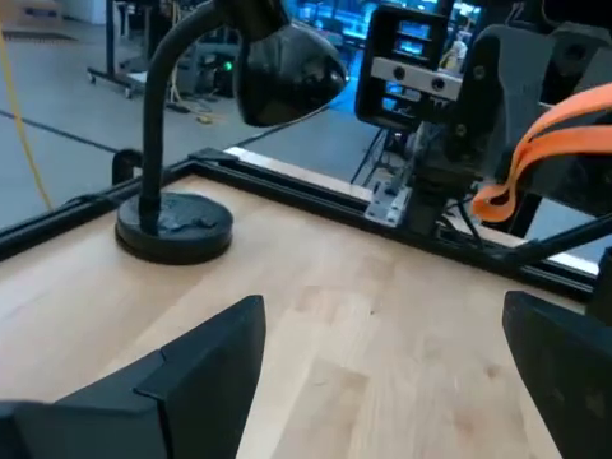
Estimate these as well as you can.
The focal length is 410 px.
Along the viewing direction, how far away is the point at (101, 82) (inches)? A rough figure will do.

174 inches

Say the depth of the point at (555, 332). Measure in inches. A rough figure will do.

3 inches

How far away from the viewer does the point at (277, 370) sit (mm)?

345 millimetres

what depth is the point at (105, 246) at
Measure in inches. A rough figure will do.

18 inches

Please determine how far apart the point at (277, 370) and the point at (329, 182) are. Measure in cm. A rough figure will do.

44 centimetres

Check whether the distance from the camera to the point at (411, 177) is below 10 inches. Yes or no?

no

